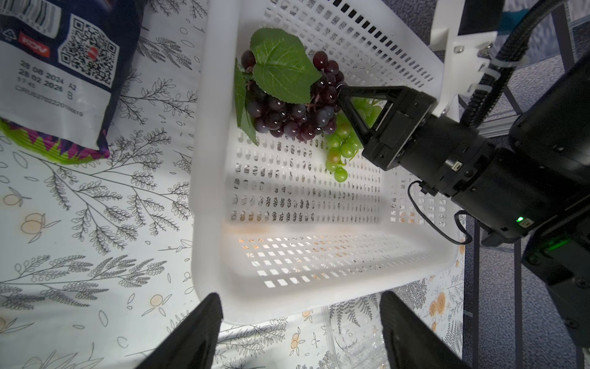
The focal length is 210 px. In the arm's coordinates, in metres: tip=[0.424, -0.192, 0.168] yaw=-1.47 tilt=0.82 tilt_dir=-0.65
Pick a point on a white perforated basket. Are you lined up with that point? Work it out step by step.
White perforated basket: pixel (287, 300)
Spot straight below the gripper: (215, 248)
Gap right in the picture ≈ 0.022 m
Gap up in the picture ≈ -0.019 m
Picture right, in the arm's axes = (cos(yaw), sin(yaw)) = (cos(-1.47), sin(-1.47)) = (0.101, -0.995)
Picture up, in the arm's axes = (-sin(yaw), cos(yaw)) = (0.995, 0.101)
Move = gap right × picture right + gap up × picture up = 0.022 × (0.101, -0.995) + (-0.019) × (0.995, 0.101) = (-0.017, -0.024) m
New position = tip + move = (0.424, -0.192) + (-0.017, -0.024) = (0.407, -0.216) m
Distance to move = √((-0.017)² + (-0.024)²) = 0.029 m
Lined up (within 0.02 m)? 0.029 ≥ 0.02, so no
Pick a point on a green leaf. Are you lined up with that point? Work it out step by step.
Green leaf: pixel (280, 67)
Spot straight below the gripper: (215, 248)
Gap right in the picture ≈ 0.036 m
Gap up in the picture ≈ 0.160 m
Picture right, in the arm's axes = (cos(yaw), sin(yaw)) = (cos(-1.47), sin(-1.47)) = (0.101, -0.995)
Picture up, in the arm's axes = (-sin(yaw), cos(yaw)) = (0.995, 0.101)
Move = gap right × picture right + gap up × picture up = 0.036 × (0.101, -0.995) + 0.160 × (0.995, 0.101) = (0.163, -0.020) m
New position = tip + move = (0.424, -0.192) + (0.163, -0.020) = (0.587, -0.212) m
Distance to move = √(0.163² + (-0.020)²) = 0.164 m
Lined up (within 0.02 m)? 0.164 ≥ 0.02, so no
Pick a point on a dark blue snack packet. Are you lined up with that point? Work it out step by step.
Dark blue snack packet: pixel (64, 64)
Spot straight below the gripper: (215, 248)
Gap right in the picture ≈ -0.107 m
Gap up in the picture ≈ 0.126 m
Picture right, in the arm's axes = (cos(yaw), sin(yaw)) = (cos(-1.47), sin(-1.47)) = (0.101, -0.995)
Picture up, in the arm's axes = (-sin(yaw), cos(yaw)) = (0.995, 0.101)
Move = gap right × picture right + gap up × picture up = -0.107 × (0.101, -0.995) + 0.126 × (0.995, 0.101) = (0.115, 0.119) m
New position = tip + move = (0.424, -0.192) + (0.115, 0.119) = (0.539, -0.073) m
Distance to move = √(0.115² + 0.119²) = 0.165 m
Lined up (within 0.02 m)? 0.165 ≥ 0.02, so no
